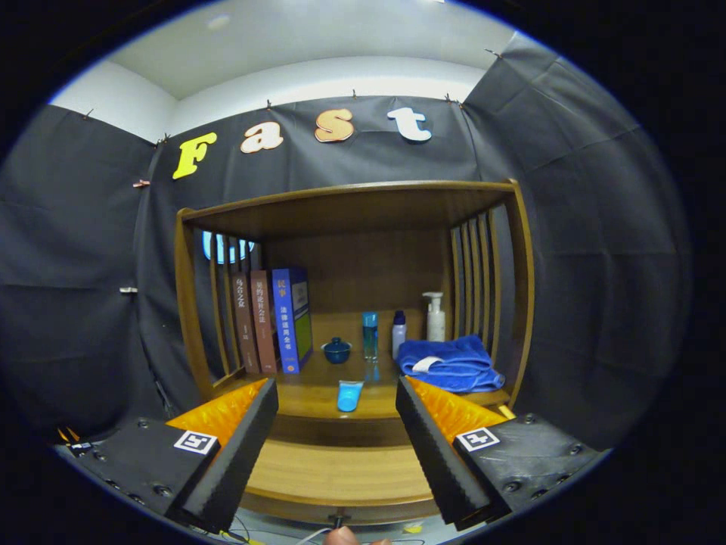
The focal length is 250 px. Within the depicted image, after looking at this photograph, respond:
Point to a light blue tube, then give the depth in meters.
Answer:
(349, 396), 0.361 meters

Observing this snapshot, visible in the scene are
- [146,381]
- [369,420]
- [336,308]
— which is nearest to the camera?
[369,420]

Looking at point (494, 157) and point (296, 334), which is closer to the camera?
point (296, 334)

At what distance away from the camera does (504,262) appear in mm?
830

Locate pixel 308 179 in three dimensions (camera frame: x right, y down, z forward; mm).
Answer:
(-222, -455, 960)

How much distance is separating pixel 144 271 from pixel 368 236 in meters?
1.165

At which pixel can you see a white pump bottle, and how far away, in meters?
(435, 317), 0.543 meters

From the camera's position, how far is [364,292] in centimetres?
65.1

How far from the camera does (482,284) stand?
465mm

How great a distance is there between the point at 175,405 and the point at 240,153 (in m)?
1.660

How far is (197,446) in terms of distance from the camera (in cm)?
4.7

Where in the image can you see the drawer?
(340, 472)

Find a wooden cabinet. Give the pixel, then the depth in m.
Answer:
(355, 302), 0.653 m

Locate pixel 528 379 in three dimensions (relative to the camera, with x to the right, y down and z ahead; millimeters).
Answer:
(651, 452, 707)

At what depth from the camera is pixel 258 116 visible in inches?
40.13

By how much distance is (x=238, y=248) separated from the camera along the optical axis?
53.0cm

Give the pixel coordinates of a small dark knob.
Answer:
(338, 519)

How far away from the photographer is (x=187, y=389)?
969 mm

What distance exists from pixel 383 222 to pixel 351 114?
0.923m

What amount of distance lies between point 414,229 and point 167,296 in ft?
3.832

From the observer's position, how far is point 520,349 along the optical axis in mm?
292

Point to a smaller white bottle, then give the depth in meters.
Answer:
(398, 334), 0.549 meters

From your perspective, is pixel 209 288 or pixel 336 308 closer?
pixel 336 308
